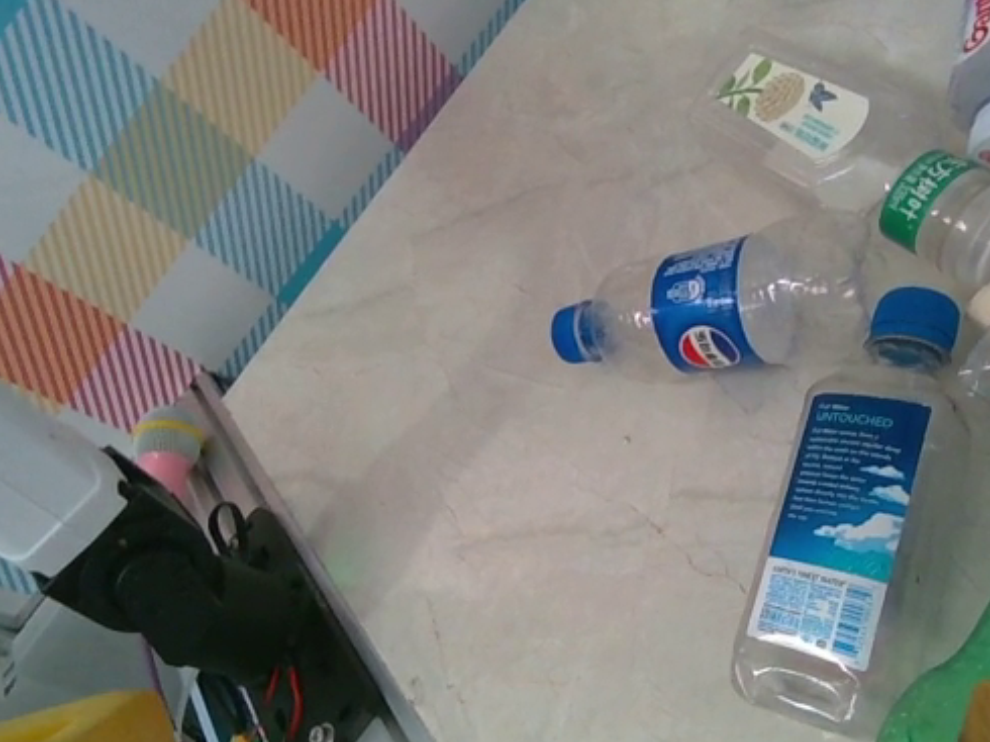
If I draw an arrow from the blue-labelled bottle near (847, 589) to the gripper, does it point left or right?
left
Which half of the frame is the better place to drop a tool that must not touch the blue-labelled bottle near (847, 589), right or left?
left
